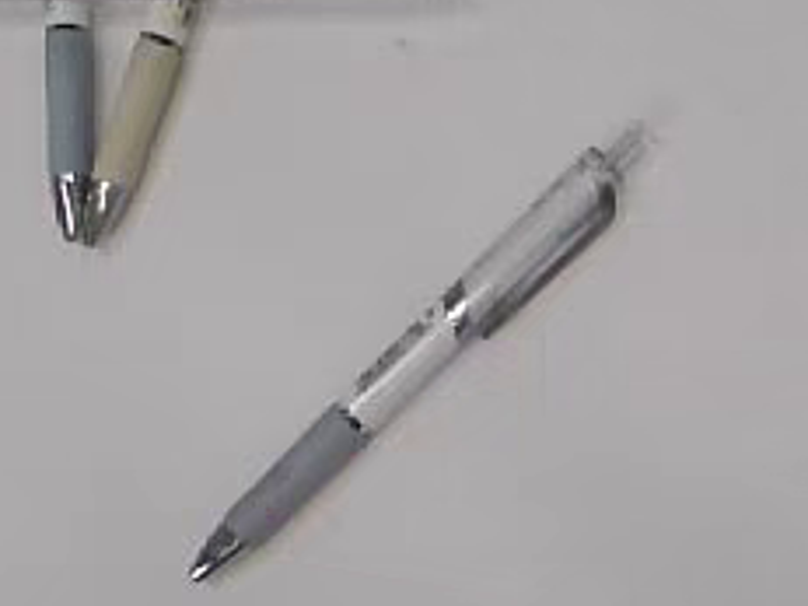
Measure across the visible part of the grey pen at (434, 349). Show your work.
True size ≈ 14.3 cm
Opposite edges: (218, 569), (649, 133)
Size in pixels = √((649 - 218)² + (569 - 133)²) = 613 px
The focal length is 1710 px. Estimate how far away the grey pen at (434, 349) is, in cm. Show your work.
Distance = focal length · true size / size in pixels = 1710 · 14.3 / 613 = 39.9 cm
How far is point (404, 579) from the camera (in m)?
0.402
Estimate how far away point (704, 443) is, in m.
0.384
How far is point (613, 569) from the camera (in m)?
0.387
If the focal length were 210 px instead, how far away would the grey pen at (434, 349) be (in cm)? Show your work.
Distance = focal length · true size / size in pixels = 210 · 14.3 / 613 = 4.9 cm
